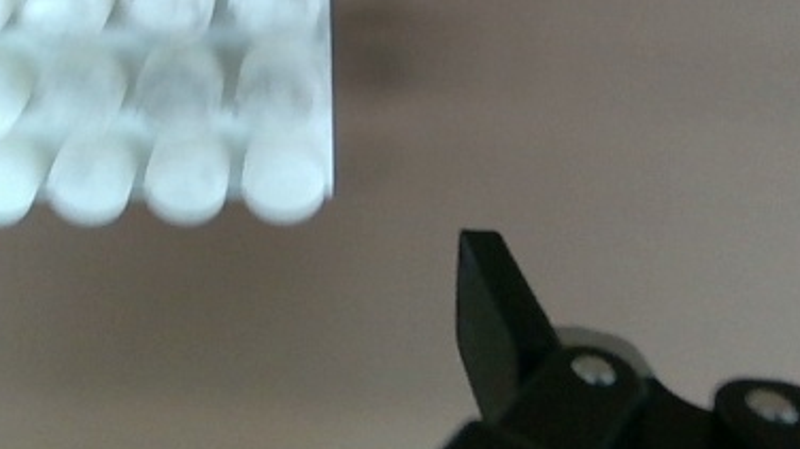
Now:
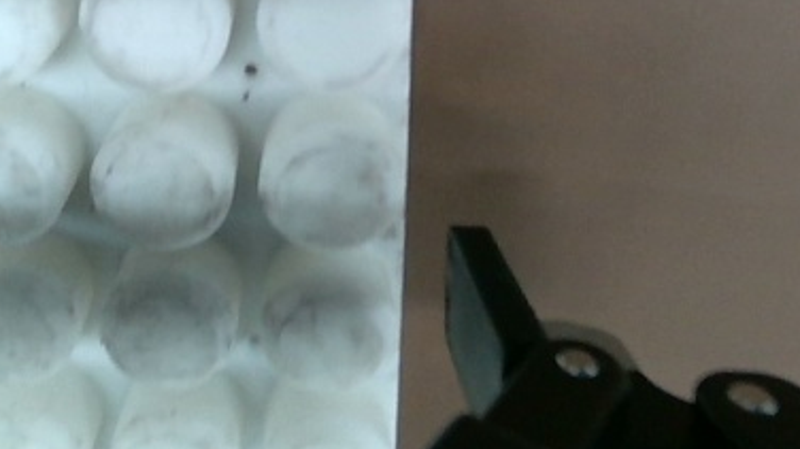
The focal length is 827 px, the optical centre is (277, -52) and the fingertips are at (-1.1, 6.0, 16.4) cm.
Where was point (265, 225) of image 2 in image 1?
[237, 32]
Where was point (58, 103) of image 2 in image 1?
out of view
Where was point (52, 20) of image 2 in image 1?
out of view
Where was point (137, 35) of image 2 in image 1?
out of view
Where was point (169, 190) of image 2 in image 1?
[171, 9]
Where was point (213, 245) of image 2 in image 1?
[202, 45]
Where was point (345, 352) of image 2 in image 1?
[289, 106]
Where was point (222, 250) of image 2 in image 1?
[209, 50]
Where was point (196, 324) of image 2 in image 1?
[194, 96]
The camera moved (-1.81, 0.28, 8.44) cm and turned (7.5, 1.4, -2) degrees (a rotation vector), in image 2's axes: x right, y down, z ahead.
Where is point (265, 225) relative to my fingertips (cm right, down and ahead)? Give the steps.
Match in image 1: (237, 32)
Lens distortion: small
Corrected for the turn = (237, 32) rotated by (-7.5, -1.4, 2) degrees = (211, 142)
Disparity in y = 142 - 225 = -83 px
Pixels from centre = 142 - (-52) = 194 px
Depth = (focal length * move down - pixels from centre * move ahead) / disparity = (827 * 0.28 - 194 * 8.44) / (-83) = (231.56 - 1637.36) / (-83) = -1405.8 / (-83) = 16.9 cm
Right of the camera = (x - centre x) * depth / focal length = (265 - 277) * 16.9 / 827 = -0.2 cm
Down from the camera = (y - centre y) * depth / focal length = (225 - (-52)) * 16.9 / 827 = 5.7 cm
Offset = (right, down, depth) - fingertips = (-0.2, 5.7, 16.9) - (-1.1, 6.0, 16.4) = (0.9, -0.3, 0.5) cm
If I closed now, would that point be between the fingertips? maybe
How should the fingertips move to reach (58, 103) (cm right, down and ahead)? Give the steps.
Match in image 1: out of view, so can't triangulate
Depth ≈ 16.7 cm
Right of the camera = (x - centre x) * depth / focal length = (58 - 277) * 16.7 / 827 = -4.4 cm
Down from the camera = (y - centre y) * depth / focal length = (103 - (-52)) * 16.7 / 827 = 3.1 cm
Offset = (right, down, depth) - fingertips = (-4.4, 3.1, 16.7) - (-1.1, 6.0, 16.4) = (-3.3, -2.9, 0.3) cm
If I closed now, would that point be between the fingertips? no
